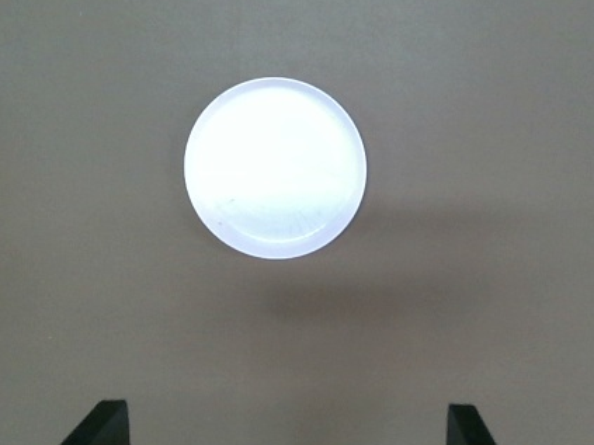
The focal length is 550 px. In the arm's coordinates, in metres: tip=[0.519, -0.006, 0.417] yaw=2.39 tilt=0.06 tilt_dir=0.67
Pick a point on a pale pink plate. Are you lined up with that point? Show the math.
Pale pink plate: at (277, 167)
Spot straight below the gripper: (318, 208)
Gap right in the picture: about -0.042 m
Gap up in the picture: about 0.042 m
Picture right, in the arm's axes = (cos(yaw), sin(yaw)) = (cos(2.39), sin(2.39)) = (-0.731, 0.683)
Picture up, in the arm's axes = (-sin(yaw), cos(yaw)) = (-0.683, -0.731)
Move = gap right * picture right + gap up * picture up = -0.042 * (-0.731, 0.683) + 0.042 * (-0.683, -0.731) = (0.002, -0.059) m
New position = tip + move = (0.519, -0.006) + (0.002, -0.059) = (0.521, -0.065) m
Distance to move = sqrt(0.002^2 + (-0.059)^2) = 0.059 m
Lined up (within 0.02 m)? 0.059 >= 0.02, so no
